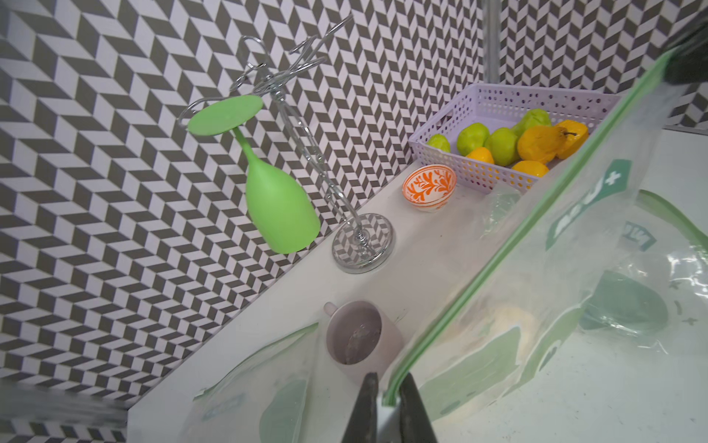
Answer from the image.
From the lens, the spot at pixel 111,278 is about 41.0 cm away.
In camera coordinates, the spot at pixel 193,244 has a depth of 46.2 cm.
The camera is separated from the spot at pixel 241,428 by 39.2 cm.
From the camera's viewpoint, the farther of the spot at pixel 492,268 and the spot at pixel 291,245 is the spot at pixel 291,245.
